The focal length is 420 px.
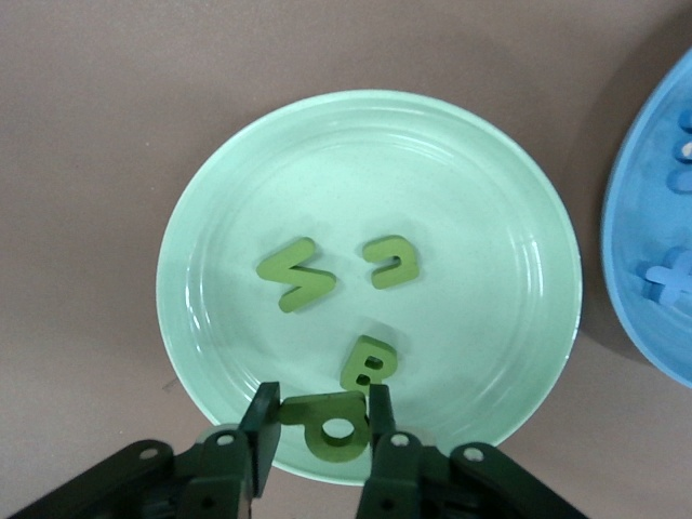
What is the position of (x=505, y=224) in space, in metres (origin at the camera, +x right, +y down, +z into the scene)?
(0.074, -0.019, 0.199)

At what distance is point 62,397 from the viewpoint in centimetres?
24.4

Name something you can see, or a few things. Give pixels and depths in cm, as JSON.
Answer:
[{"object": "pale green plate", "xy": [216, 194], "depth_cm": 19.0}]

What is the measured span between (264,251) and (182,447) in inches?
5.43

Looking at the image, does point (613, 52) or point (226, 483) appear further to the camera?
point (613, 52)

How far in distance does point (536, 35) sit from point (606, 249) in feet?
0.331

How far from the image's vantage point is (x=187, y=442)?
25.2 cm

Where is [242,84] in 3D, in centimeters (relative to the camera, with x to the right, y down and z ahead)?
(-4.9, -8.3, 19.3)

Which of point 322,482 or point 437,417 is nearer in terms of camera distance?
point 437,417

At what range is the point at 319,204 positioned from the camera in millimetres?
203

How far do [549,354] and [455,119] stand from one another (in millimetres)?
122

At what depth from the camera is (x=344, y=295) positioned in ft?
0.711

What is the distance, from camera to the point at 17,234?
0.707 ft

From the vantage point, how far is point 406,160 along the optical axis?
0.194 m

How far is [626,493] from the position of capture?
259 millimetres

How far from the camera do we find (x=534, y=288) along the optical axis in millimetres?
204

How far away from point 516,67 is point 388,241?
9.8 cm

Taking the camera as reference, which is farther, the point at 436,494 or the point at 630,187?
the point at 630,187
